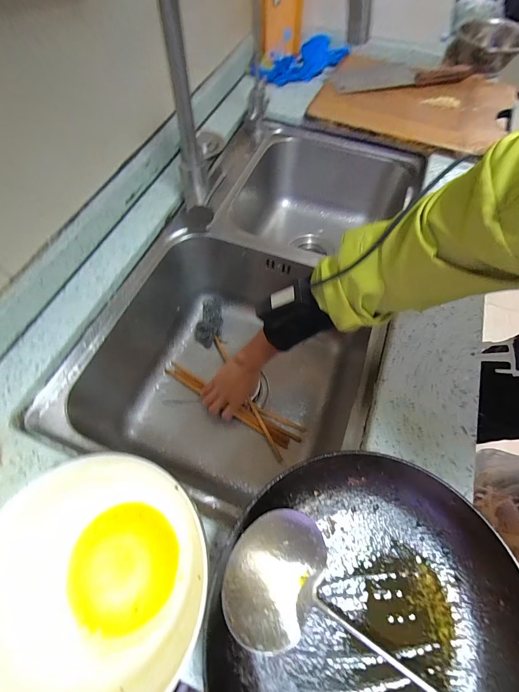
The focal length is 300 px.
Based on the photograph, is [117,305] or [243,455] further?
[243,455]

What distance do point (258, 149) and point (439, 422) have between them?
62.6 centimetres

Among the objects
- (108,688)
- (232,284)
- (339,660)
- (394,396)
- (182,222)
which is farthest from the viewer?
(232,284)

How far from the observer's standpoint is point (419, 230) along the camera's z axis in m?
0.247

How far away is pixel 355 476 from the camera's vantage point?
31.1cm

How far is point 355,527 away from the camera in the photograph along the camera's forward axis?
302 millimetres

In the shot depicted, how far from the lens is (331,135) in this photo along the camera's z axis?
65.6 cm

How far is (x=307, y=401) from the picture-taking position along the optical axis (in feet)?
1.929

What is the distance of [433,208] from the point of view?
0.244 m

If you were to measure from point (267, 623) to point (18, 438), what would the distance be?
12.70 inches

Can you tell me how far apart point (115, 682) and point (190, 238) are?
540mm

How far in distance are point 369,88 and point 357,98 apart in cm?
5.3

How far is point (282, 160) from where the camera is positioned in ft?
2.272

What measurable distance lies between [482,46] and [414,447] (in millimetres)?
942

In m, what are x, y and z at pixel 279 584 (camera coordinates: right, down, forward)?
(0.018, 0.217, 0.274)

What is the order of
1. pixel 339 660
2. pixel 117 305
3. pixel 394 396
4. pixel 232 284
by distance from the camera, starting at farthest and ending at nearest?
pixel 232 284
pixel 117 305
pixel 394 396
pixel 339 660

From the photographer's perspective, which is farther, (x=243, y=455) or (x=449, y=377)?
(x=243, y=455)

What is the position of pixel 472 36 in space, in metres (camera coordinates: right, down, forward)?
(0.493, -0.715, 0.700)

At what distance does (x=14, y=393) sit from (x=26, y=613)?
23.2cm

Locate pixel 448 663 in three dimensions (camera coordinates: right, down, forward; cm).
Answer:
(16.2, 27.1, 25.8)

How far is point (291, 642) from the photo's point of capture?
0.259 metres

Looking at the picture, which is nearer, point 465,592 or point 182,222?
point 465,592

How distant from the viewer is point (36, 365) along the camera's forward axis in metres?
0.383
